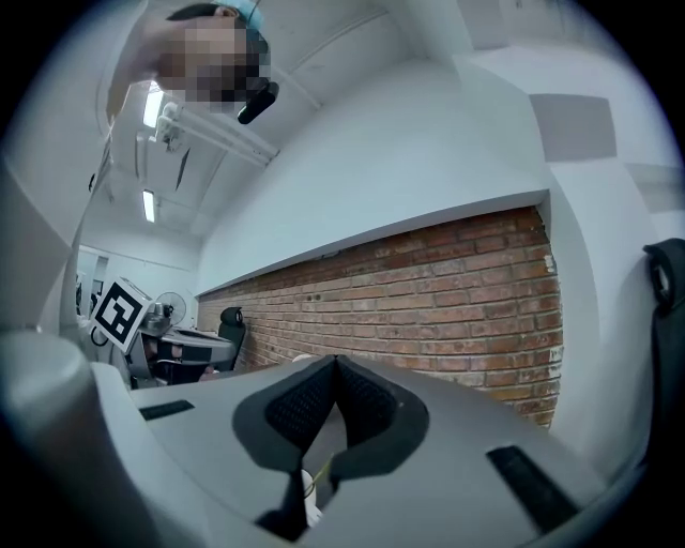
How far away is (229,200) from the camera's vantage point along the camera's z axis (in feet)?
7.785

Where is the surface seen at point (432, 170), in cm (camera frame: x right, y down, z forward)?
(34.2, -38.7, 49.2)

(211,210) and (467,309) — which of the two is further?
(211,210)

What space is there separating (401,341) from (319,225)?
0.651m

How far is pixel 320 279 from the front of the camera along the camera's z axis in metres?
0.901

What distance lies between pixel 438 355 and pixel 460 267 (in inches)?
13.08

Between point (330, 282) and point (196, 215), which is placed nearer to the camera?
point (330, 282)

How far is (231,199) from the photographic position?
2261 millimetres

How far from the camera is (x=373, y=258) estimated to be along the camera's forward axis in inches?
28.92

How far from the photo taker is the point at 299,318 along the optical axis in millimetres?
944

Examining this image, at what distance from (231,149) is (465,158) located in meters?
1.956

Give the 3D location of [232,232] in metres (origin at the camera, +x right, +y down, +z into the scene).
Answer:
(-1.302, -0.509, 1.713)

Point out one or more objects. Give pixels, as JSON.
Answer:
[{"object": "cup", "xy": [311, 493]}]

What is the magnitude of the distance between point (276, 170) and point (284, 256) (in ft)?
3.305

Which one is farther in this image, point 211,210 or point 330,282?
point 211,210

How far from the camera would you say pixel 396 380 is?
0.074 metres

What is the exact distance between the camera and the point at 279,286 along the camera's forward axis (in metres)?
1.123

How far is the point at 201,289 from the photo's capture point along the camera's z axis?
2.423 meters
